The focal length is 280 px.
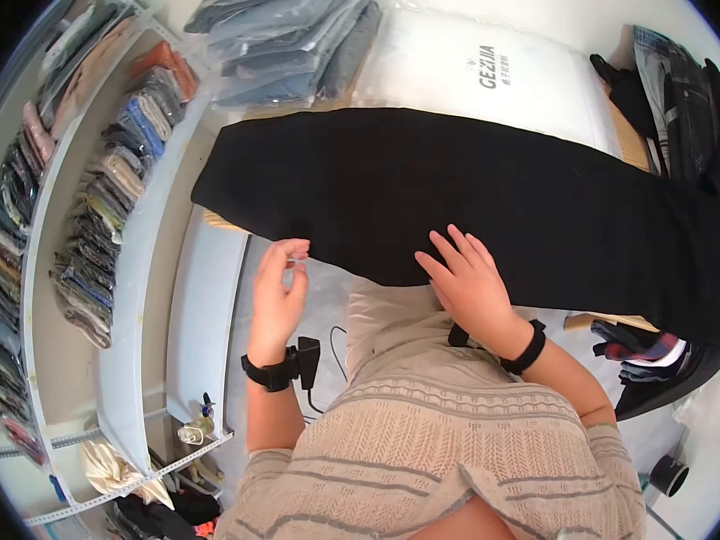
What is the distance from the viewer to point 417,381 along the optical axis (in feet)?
0.76

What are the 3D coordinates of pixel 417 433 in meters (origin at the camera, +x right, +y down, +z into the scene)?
(0.044, 0.126, 0.184)

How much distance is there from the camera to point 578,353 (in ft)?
3.12

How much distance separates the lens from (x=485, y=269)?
30.3cm

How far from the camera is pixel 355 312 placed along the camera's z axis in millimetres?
584

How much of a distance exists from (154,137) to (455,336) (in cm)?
103.5

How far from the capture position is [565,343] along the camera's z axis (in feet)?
3.03

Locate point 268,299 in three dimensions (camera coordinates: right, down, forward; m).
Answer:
(-0.102, 0.032, 0.294)

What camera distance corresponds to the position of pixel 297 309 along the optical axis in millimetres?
307

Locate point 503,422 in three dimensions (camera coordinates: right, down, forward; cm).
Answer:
(11.9, 12.7, 18.3)

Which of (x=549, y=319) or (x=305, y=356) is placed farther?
(x=549, y=319)

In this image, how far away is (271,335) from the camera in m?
0.30

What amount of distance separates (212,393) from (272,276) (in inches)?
44.37

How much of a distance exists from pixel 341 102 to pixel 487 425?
47.5 centimetres

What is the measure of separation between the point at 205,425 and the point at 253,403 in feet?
3.50

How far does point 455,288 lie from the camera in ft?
1.00

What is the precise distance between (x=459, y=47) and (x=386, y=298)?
1.779 ft

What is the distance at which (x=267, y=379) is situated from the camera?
29.7 centimetres

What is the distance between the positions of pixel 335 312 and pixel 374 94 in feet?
2.96
